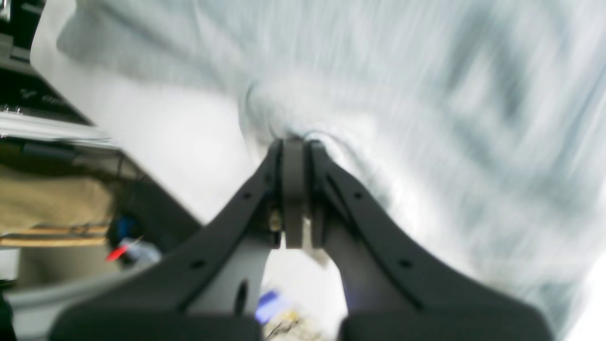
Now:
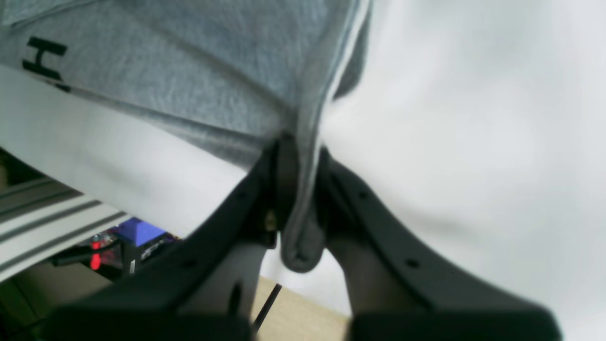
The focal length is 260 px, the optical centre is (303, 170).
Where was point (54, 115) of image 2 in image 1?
hidden
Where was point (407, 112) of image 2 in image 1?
out of view
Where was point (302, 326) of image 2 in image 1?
out of view
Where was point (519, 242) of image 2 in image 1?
out of view
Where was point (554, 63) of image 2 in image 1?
out of view
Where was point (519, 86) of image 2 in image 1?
out of view
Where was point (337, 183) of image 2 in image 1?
on the gripper
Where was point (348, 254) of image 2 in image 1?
on the gripper
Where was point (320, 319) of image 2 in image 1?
out of view
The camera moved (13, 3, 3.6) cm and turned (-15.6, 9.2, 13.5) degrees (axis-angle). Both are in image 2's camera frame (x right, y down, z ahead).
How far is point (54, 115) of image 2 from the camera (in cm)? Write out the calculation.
In image 1: hidden, so can't triangulate
Depth ~ 17.7 cm
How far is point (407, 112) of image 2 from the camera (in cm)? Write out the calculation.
In image 1: out of view, so can't triangulate
Depth ~ 11.9 cm
